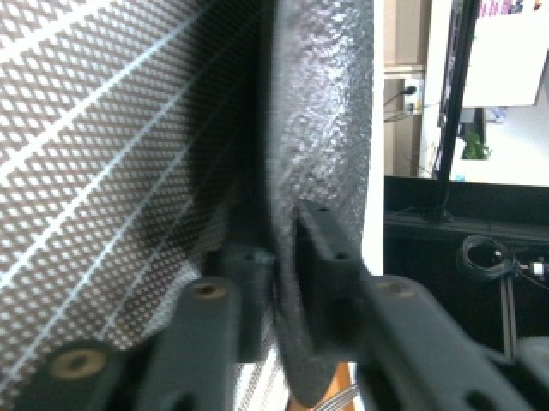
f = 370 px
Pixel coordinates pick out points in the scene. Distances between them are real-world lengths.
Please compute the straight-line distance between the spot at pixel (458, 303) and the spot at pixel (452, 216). 34.0 cm
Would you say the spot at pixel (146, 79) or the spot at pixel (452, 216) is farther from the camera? The spot at pixel (452, 216)
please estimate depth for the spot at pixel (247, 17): 11.8 cm
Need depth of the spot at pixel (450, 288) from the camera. 150.8 cm
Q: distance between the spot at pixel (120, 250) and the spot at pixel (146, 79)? 3.7 cm
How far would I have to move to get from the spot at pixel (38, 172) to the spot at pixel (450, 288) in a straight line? 165.6 cm
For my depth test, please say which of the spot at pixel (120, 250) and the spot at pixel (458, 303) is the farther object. The spot at pixel (458, 303)
